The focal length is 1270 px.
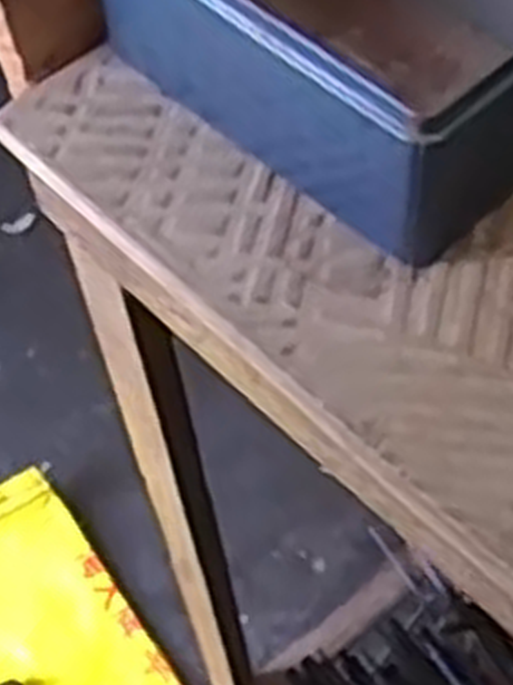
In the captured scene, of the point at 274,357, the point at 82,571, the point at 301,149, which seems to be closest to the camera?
the point at 274,357

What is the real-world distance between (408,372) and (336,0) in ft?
0.521

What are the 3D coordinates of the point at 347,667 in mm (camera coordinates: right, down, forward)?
(72, 261, 999)

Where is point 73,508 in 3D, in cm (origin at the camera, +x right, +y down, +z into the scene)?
(-17.4, 15.8, 121.1)

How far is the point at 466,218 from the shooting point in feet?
1.316

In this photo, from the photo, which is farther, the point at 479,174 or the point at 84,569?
the point at 84,569

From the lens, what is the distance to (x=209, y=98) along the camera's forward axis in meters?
0.445

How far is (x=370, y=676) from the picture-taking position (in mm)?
994

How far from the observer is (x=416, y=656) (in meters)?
1.008

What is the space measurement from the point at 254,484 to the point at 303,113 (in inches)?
32.87

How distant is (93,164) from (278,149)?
6.1 cm

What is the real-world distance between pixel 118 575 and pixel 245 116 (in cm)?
81.0

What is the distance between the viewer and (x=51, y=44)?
455 mm

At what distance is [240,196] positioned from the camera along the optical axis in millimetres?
418

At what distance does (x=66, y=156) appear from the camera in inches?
17.03

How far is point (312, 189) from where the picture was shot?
41.6 cm

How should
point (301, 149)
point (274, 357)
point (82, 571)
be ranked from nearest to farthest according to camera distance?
point (274, 357) < point (301, 149) < point (82, 571)

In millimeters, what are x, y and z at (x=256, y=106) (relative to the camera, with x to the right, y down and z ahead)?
(0, -80, 440)

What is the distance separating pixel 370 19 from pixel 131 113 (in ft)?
0.293

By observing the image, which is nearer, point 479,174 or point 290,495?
point 479,174

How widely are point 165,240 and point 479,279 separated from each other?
3.91 inches

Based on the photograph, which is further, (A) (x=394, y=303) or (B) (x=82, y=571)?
(B) (x=82, y=571)

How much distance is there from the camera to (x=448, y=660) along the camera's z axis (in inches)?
39.54
